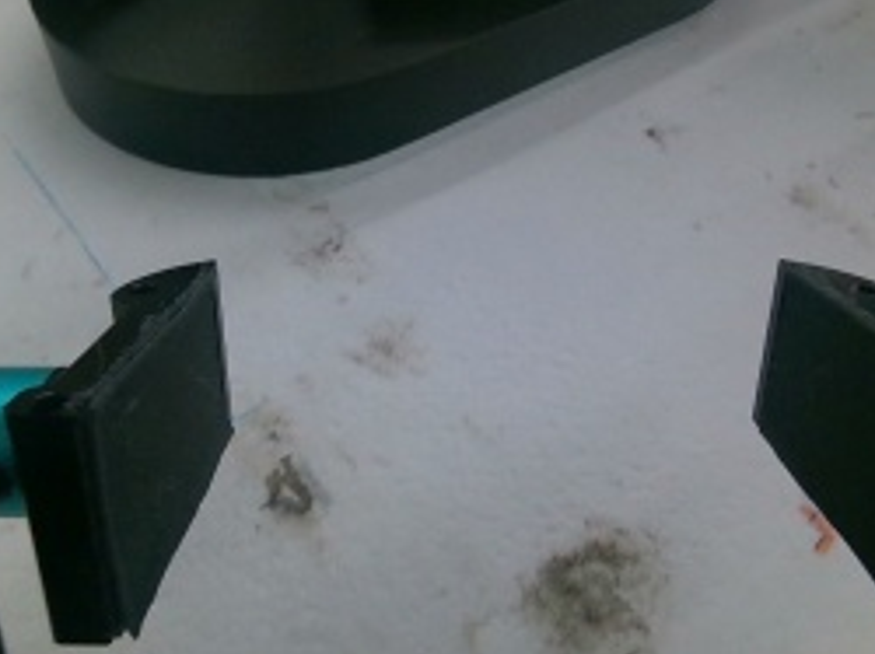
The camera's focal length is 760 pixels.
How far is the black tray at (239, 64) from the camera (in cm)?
27.3
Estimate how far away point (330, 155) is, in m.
0.234
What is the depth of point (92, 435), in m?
0.069
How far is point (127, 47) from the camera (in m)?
0.271
